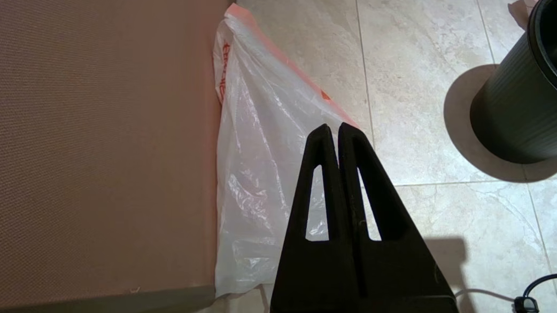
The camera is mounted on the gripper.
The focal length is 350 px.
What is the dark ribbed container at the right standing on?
The tiled floor
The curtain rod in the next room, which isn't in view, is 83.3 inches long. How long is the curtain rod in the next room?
The curtain rod is 83.3 inches long.
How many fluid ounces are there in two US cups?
16 fluid ounces
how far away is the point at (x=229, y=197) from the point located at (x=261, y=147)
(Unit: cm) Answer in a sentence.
Measured in 3D, the distance from the point located at (x=261, y=147) to the point at (x=229, y=197) is 8.7 centimeters.
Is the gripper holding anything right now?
No, it doesn't appear to be holding anything
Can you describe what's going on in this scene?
A black two-fingered gripper points out over a pale tiled floor, with a whitish translucent plastic bag lying flat ahead of it. A large brownish-pink textured surface fills the left side. A dark ribbed container stands at the upper right, and a bit of black cable shows at the lower right.
